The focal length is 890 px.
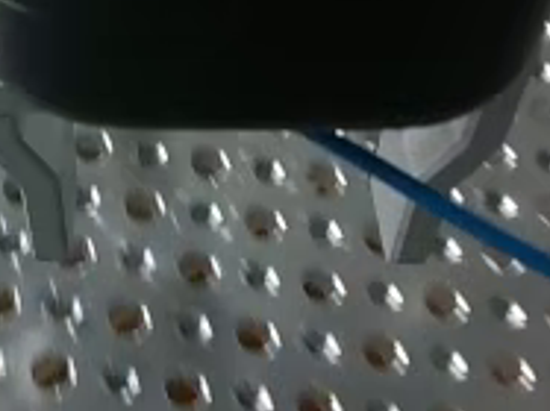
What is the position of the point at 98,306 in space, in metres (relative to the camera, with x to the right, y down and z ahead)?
(-0.038, 0.022, 0.192)

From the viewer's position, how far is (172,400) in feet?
0.61

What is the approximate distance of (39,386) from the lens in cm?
18.1

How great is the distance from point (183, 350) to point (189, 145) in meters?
0.05

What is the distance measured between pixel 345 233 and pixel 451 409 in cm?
4.5

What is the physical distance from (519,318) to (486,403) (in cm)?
2.3

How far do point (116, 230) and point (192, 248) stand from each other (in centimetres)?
1.8

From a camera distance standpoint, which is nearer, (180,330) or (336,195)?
(180,330)

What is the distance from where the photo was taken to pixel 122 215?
0.662ft

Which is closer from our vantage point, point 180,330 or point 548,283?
point 180,330

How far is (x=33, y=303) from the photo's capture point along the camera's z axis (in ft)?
0.62

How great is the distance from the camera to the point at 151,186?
207 millimetres

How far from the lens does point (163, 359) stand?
0.19m

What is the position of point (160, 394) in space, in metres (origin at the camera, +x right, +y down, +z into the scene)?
(-0.024, 0.040, 0.186)

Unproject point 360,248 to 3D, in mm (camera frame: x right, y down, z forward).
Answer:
(20, 10, 212)

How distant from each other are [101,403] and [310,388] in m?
0.04

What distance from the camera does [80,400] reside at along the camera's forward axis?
0.597 ft

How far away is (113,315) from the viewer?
0.19 metres

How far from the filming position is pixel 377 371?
199 millimetres

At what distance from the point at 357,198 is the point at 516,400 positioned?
2.22 inches
